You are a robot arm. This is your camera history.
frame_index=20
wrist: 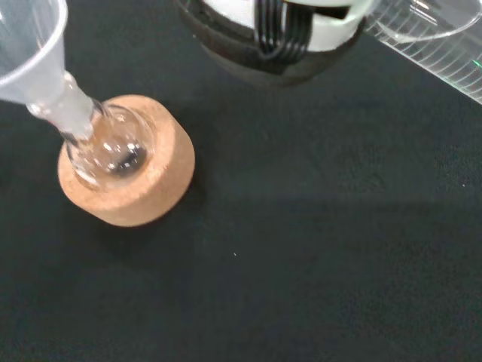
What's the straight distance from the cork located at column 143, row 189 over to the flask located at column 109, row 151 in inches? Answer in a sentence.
The real-world distance between the cork located at column 143, row 189 and the flask located at column 109, row 151 is approximately 1.2 inches.
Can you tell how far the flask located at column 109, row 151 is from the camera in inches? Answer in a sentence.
From the lens, the flask located at column 109, row 151 is about 10.3 inches away.
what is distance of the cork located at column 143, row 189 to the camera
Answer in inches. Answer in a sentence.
The range from the camera to the cork located at column 143, row 189 is 10.3 inches.
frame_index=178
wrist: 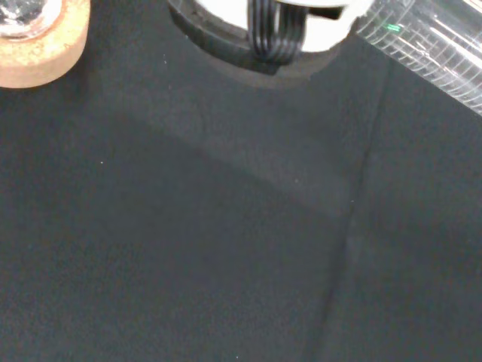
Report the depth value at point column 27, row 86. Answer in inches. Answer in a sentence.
Seen from the camera, point column 27, row 86 lies at a depth of 9.9 inches.
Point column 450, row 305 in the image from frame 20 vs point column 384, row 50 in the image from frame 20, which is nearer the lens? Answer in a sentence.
Comparing point column 450, row 305 in the image from frame 20 and point column 384, row 50 in the image from frame 20, the smaller distance from the camera belongs to point column 450, row 305 in the image from frame 20.
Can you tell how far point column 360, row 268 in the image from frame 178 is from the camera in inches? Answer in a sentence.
Point column 360, row 268 in the image from frame 178 has a depth from the camera of 12.5 inches.
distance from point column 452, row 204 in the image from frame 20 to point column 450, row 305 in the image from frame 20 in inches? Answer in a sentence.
The straight-line distance between point column 452, row 204 in the image from frame 20 and point column 450, row 305 in the image from frame 20 is 2.0 inches.
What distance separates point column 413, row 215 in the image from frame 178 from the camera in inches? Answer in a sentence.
Point column 413, row 215 in the image from frame 178 has a depth from the camera of 13.5 inches.
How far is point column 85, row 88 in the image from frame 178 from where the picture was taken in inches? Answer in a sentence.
In camera coordinates, point column 85, row 88 in the image from frame 178 has a depth of 10.5 inches.
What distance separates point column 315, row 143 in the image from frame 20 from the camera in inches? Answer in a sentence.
The range from the camera to point column 315, row 143 in the image from frame 20 is 10.8 inches.
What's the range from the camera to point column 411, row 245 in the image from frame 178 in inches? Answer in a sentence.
The photo places point column 411, row 245 in the image from frame 178 at a depth of 13.3 inches.
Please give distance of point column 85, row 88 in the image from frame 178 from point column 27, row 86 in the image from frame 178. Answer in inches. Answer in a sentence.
The direct distance between point column 85, row 88 in the image from frame 178 and point column 27, row 86 in the image from frame 178 works out to 1.2 inches.
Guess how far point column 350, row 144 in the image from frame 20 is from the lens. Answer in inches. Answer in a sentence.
The z-distance from the camera to point column 350, row 144 in the image from frame 20 is 10.5 inches.
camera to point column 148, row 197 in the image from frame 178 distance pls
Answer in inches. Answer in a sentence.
The camera is separated from point column 148, row 197 in the image from frame 178 by 10.6 inches.
